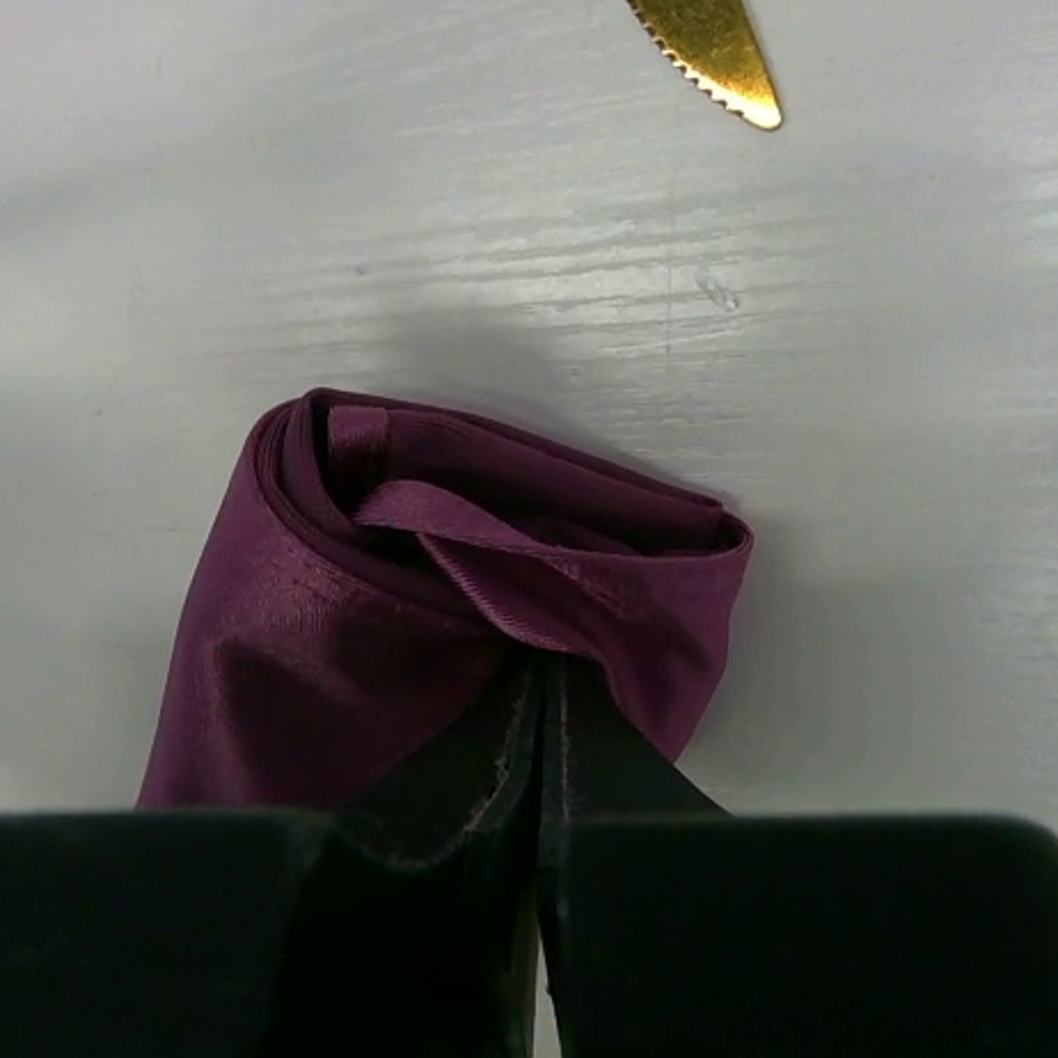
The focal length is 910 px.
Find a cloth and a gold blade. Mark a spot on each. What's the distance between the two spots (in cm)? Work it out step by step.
Cloth: pixel (399, 541), depth ≈ 13.1 cm
Gold blade: pixel (699, 26), depth ≈ 12.6 cm
Difference in the image plane ≈ 8.4 cm
Depth difference = 13.1 − 12.6 = 0.5 cm
Straight-line distance = √(difference in the image plane² + depth difference²) = √(8.4² + 0.5²) = 8.4 cm
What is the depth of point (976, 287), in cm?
12.4
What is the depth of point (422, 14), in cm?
13.9
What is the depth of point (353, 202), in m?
0.150
